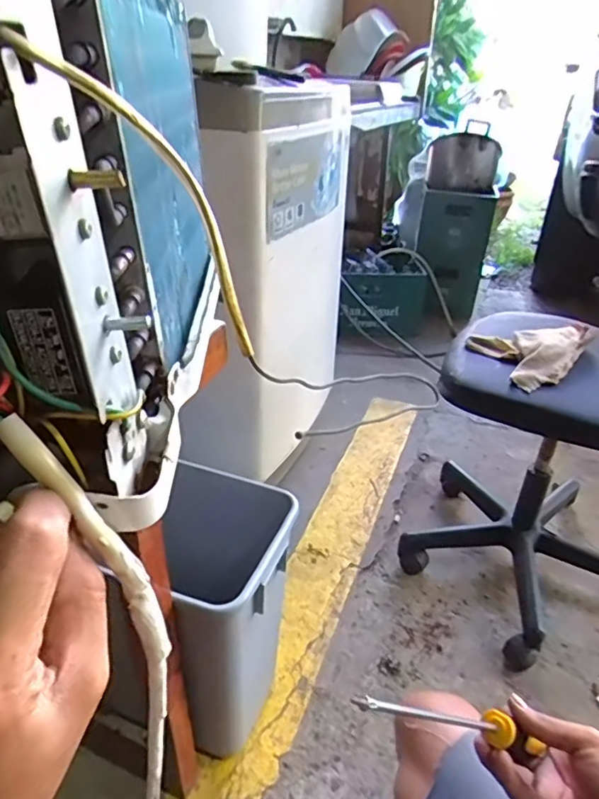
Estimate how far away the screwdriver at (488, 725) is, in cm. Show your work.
Edge pixels: (353, 697), (536, 761)
Real size across the line of sight ≈ 15.0 cm
Apparent size = √((536 - 353)² + (761 - 697)²) = 194 px
Focal length ≈ 550 px
Distance from the camera = focal length × real size / apparent size = 550 × 15.0 / 194 = 42.5 cm
